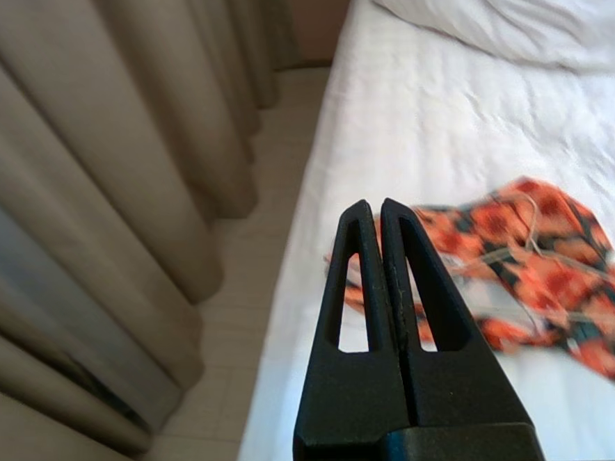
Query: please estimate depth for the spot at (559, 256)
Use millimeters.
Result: approximately 660 mm
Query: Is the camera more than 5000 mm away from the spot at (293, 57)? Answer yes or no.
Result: no
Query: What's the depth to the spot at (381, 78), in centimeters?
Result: approximately 112 cm
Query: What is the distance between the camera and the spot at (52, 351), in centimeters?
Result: approximately 68 cm
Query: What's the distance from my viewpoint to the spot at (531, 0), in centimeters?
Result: approximately 104 cm
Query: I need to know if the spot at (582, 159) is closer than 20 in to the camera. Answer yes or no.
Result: no
